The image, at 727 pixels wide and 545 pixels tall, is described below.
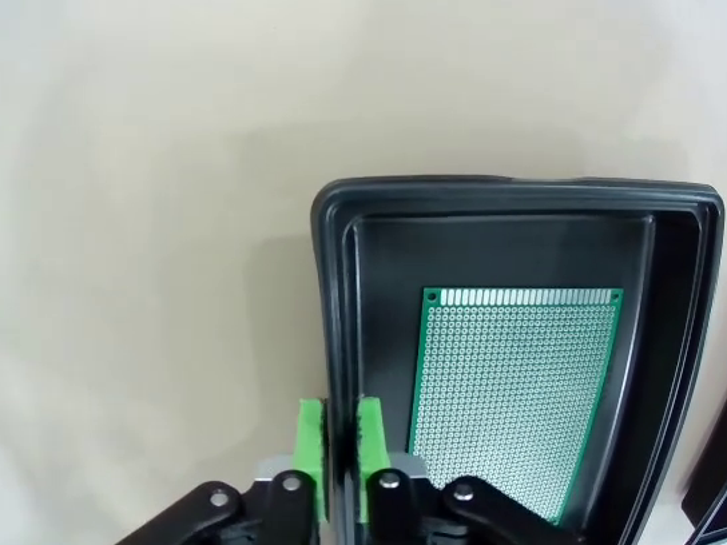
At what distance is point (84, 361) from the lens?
0.155 m

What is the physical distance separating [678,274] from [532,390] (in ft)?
0.237

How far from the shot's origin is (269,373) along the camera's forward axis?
0.163m

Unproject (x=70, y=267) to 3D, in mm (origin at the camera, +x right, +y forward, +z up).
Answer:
(-101, 145, 2)

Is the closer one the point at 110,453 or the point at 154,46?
the point at 154,46

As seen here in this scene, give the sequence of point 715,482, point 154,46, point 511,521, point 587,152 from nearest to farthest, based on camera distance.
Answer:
point 511,521, point 154,46, point 587,152, point 715,482

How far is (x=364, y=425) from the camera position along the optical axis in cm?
13.4

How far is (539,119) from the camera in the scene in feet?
0.488

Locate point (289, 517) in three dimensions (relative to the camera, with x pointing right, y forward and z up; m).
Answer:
(-0.016, 0.094, -0.053)

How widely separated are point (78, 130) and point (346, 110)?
0.089 m

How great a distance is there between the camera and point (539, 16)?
139 millimetres

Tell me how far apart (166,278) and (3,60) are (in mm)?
102

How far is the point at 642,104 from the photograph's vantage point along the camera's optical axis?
15.0cm

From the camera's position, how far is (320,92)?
0.140 metres

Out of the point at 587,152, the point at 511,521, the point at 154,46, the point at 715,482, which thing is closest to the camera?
the point at 511,521

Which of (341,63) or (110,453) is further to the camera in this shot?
(110,453)

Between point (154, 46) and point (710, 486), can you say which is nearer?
point (154, 46)

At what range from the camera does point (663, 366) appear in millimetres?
161

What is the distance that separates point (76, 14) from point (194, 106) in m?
0.056

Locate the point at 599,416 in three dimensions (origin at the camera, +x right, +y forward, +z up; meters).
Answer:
(0.102, 0.183, -0.061)

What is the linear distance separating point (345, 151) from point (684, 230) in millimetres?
125

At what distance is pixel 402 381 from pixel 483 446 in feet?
0.155

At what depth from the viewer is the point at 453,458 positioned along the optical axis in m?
0.180
